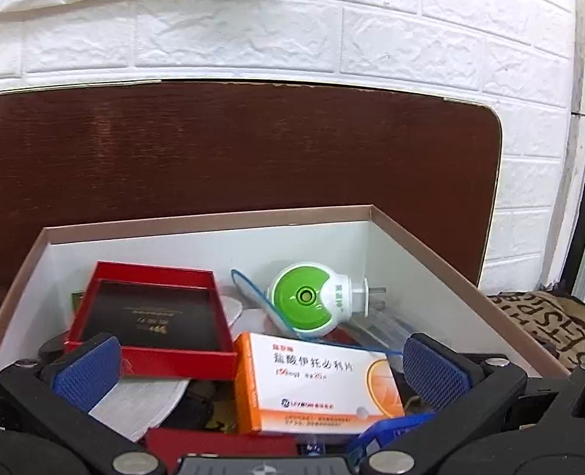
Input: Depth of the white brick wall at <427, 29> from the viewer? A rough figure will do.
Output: 42 centimeters
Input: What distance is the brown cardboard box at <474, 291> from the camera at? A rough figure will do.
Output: 27 centimeters
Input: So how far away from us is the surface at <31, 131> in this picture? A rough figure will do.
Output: 30 centimeters
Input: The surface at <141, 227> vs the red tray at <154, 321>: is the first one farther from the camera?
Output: Yep
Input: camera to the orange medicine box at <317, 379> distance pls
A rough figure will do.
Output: 25 centimeters
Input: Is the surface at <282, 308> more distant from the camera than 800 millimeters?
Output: Nope
